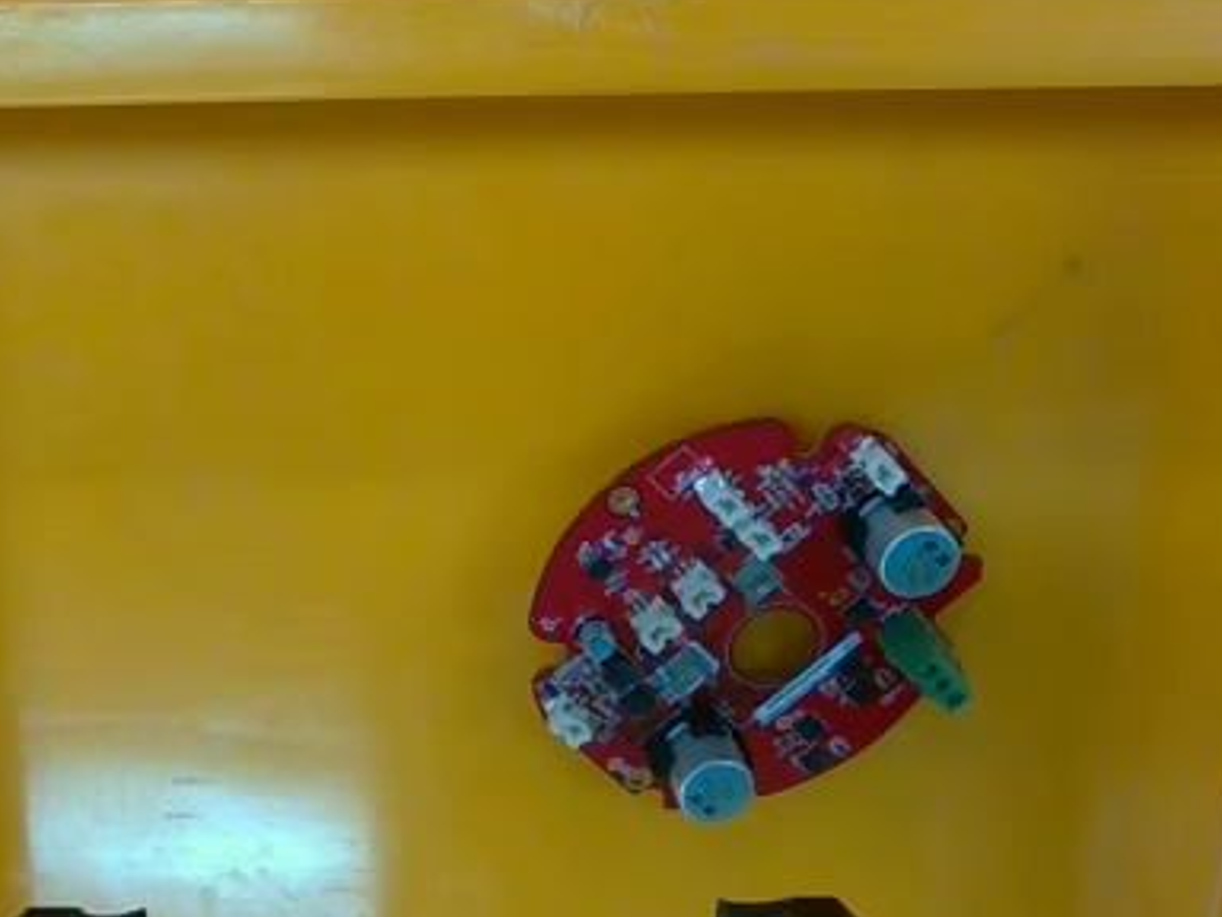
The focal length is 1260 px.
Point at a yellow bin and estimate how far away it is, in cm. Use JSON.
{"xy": [221, 46], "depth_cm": 17.5}
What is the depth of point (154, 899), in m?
0.287
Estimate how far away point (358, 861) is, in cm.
28.4
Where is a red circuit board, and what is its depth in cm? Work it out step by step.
Position in the image: (653, 539)
Endpoints: (594, 760), (902, 452)
Size in the image = sqrt((902 - 594)**2 + (760 - 452)**2) = 436 px
True size ~ 9.1 cm
Depth = focal length * true size / size in the image = 1260 * 9.1 / 436 = 26.3 cm
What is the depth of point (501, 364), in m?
0.251
